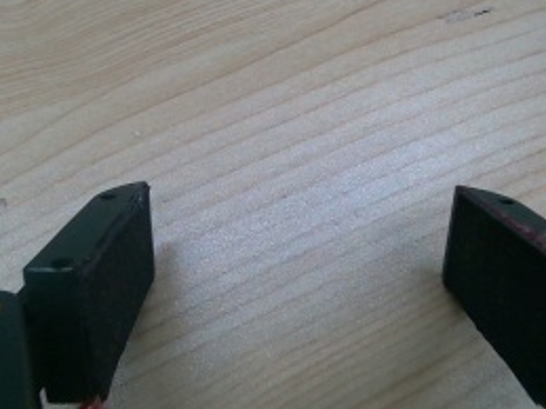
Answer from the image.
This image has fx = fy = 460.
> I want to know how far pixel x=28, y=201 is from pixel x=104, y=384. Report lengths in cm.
around 6.5 cm
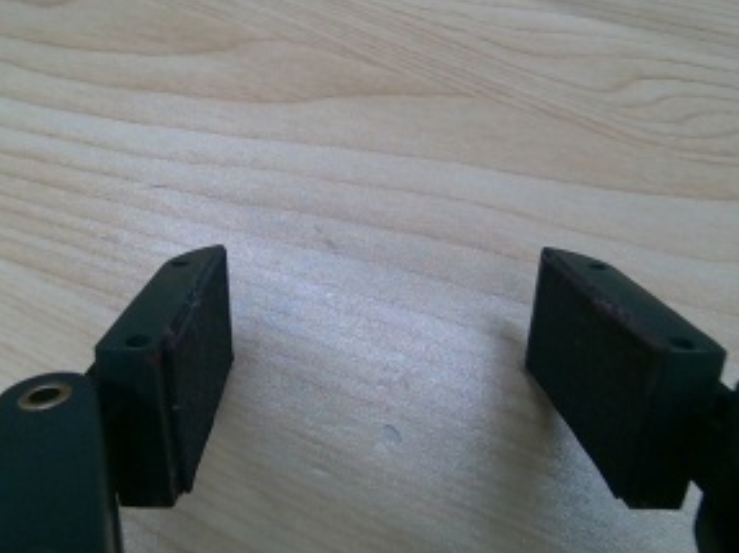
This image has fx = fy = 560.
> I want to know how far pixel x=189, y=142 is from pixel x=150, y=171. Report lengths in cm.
around 1.2 cm
